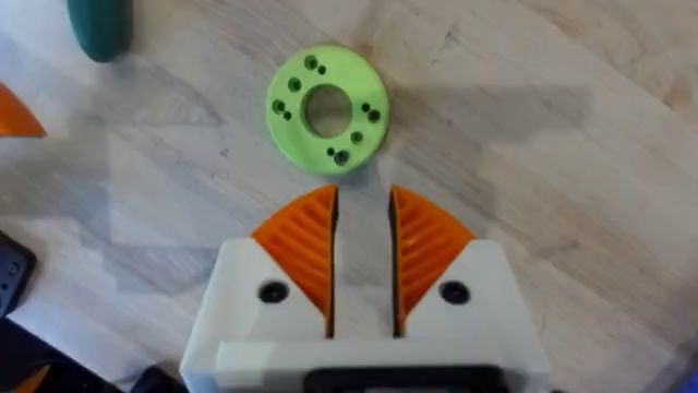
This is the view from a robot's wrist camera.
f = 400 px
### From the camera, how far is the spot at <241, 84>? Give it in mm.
302 millimeters.

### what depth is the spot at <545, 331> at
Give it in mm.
321 millimeters.

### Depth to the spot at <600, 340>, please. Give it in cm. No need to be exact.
32 centimeters.

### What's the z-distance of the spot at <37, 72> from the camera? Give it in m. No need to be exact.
0.31 meters.

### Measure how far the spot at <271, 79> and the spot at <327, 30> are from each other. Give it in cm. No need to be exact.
6 centimeters.

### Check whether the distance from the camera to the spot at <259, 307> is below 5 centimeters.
No.

